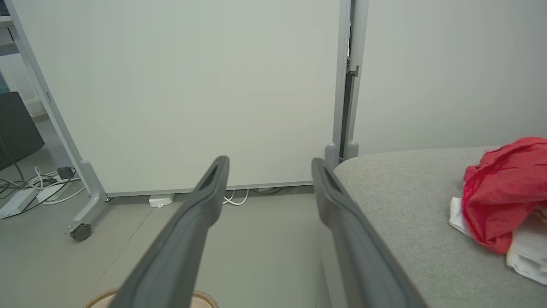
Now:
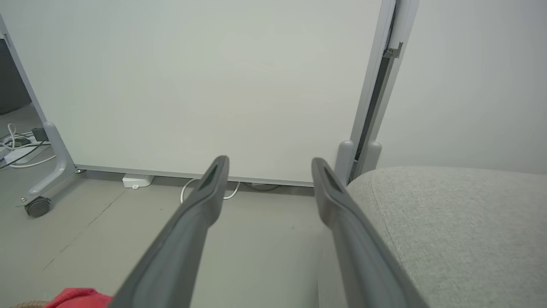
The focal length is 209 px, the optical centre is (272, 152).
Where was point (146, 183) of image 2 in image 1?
[169, 201]
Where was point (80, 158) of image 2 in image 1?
[110, 187]
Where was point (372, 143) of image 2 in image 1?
[350, 142]
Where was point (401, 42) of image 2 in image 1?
[357, 65]
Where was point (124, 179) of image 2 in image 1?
[151, 200]
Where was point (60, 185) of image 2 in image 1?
[93, 213]
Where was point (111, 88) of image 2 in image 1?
[138, 126]
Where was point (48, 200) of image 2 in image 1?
[89, 225]
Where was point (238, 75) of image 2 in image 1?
[239, 104]
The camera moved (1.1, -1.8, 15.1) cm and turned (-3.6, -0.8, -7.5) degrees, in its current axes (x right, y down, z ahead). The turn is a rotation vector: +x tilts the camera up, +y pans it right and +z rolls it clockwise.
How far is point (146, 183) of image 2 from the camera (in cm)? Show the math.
Match in image 1: (169, 201)
Lens distortion: small
Corrected for the turn = (169, 201) rotated by (3.6, 0.8, 7.5) degrees = (169, 174)
Parallax in x = 169 - 146 = 23 px
Pixels from centre = 169 - 272 = -103 px
Depth = (focal length × move right - pixels from centre × move ahead) / parallax = (209 × 1.1 - (-103) × 15.1) / 23 = (229.9 - (-1555.3)) / 23 = 1785.2 / 23 = 77.6 cm
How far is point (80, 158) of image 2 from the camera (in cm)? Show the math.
Match in image 1: (110, 187)
Lens distortion: too large to triangulate
Estimated depth ≈ 72.3 cm
